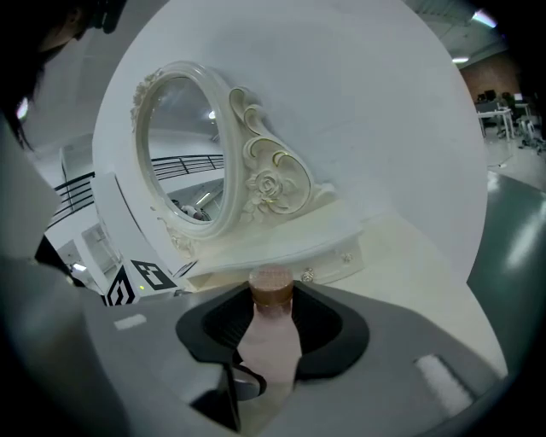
Question: From the camera, how far is the point at <233, 185> in inches? Return JSON.
Answer: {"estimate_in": 11.5}

Question: For this image, determine the depth of the point at <359, 262>. Measure in inches. Return JSON.
Answer: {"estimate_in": 6.9}

Question: In this image, which is closer: the point at <308, 258> or the point at <347, 176>? Return JSON.
Answer: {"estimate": "point at <308, 258>"}

